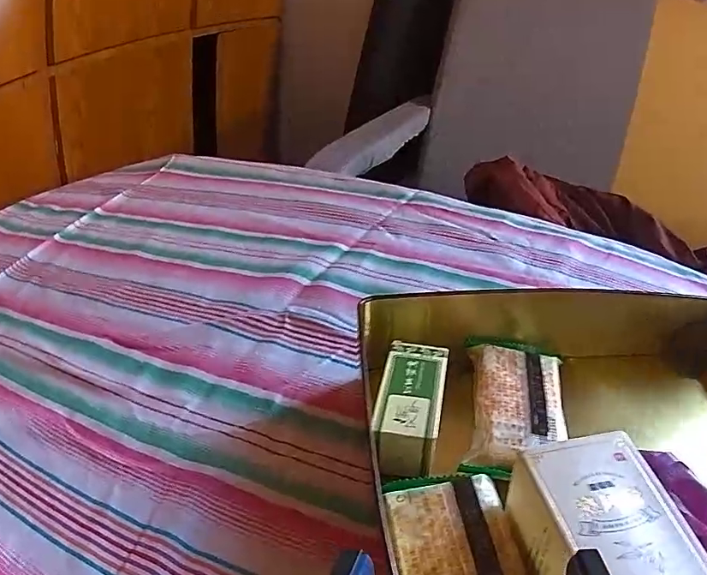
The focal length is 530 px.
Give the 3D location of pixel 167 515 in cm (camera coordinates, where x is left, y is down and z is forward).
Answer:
(9.6, 10.3, 23.0)

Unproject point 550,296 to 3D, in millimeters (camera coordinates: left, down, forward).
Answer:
(-117, 3, 302)

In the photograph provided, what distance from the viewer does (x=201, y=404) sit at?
0.30m

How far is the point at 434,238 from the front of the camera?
1.537 feet

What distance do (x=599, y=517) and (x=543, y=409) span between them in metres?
0.09

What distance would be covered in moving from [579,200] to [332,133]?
925 mm

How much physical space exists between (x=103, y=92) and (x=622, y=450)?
3.183ft

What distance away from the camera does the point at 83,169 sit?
0.85 metres

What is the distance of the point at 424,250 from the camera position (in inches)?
17.67

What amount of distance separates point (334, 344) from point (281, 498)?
121mm

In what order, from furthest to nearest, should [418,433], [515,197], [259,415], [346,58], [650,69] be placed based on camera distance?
[346,58] → [650,69] → [515,197] → [259,415] → [418,433]

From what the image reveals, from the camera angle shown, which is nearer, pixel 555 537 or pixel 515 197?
pixel 555 537

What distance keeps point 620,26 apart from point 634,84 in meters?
0.12

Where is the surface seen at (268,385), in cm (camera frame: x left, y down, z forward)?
(5.2, 5.6, 30.9)

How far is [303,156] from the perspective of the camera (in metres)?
1.47

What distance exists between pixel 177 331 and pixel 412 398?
7.48 inches

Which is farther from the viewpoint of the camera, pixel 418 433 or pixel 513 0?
pixel 513 0

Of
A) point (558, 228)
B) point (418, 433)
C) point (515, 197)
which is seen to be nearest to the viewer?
point (418, 433)

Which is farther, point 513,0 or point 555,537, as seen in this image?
point 513,0

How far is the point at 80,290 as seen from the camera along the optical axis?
1.371 feet

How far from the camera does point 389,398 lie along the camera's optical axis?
0.25 m

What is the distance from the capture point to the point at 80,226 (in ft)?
1.74

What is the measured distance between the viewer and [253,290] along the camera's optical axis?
1.299ft
